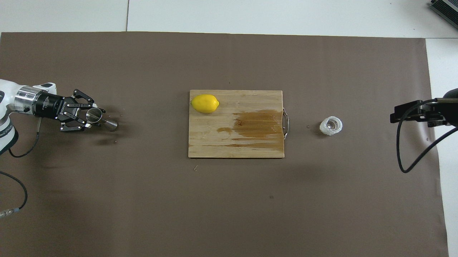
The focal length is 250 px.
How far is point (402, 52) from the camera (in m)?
0.928
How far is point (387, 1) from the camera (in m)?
0.966
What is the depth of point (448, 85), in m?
0.907
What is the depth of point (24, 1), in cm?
95.2
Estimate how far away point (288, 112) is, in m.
0.894
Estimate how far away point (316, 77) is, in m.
0.908
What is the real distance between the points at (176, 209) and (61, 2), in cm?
90.9
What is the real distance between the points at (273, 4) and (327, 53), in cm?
28.8
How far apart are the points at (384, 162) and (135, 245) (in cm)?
90.6
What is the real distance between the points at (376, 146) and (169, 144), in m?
0.741
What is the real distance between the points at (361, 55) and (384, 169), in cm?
42.7
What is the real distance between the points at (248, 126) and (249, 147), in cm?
7.3
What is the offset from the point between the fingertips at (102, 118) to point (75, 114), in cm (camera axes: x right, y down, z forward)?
-7.0, -1.0, -2.5
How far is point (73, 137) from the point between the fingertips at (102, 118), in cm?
17.3
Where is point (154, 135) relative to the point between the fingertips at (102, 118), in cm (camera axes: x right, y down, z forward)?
13.7, 5.9, 9.4
